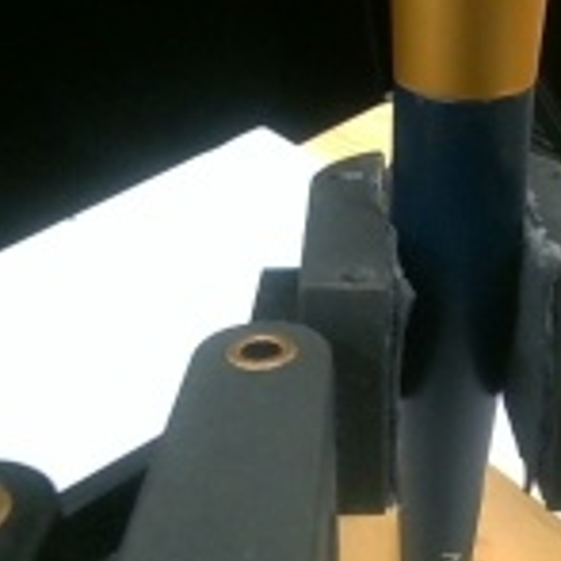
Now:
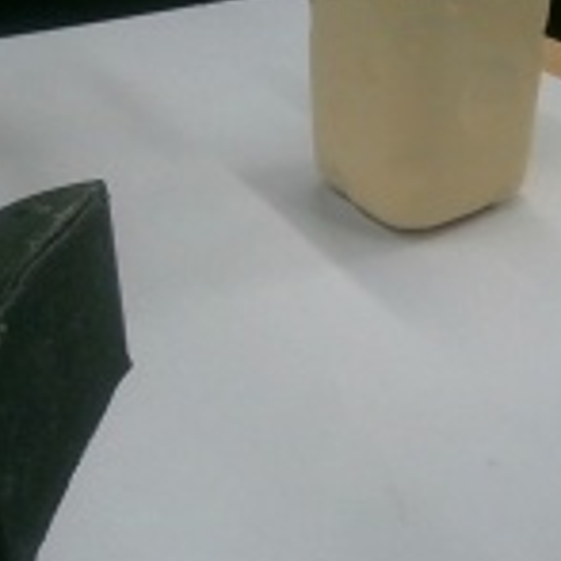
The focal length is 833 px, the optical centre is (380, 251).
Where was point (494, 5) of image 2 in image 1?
out of view
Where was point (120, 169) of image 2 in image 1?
out of view
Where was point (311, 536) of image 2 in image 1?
out of view
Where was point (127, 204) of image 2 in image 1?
out of view
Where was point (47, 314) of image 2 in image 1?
on the gripper
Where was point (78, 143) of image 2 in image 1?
out of view
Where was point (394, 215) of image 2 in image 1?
out of view
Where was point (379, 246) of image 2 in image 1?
out of view
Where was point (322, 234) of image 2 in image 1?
out of view
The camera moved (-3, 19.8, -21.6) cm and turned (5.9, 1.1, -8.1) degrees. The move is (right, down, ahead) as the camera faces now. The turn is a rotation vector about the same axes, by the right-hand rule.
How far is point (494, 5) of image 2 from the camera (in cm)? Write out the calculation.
Match in image 1: out of view, so can't triangulate
Depth ≈ 32.3 cm
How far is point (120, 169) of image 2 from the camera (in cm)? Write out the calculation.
Match in image 1: out of view, so can't triangulate
Depth ≈ 42.2 cm
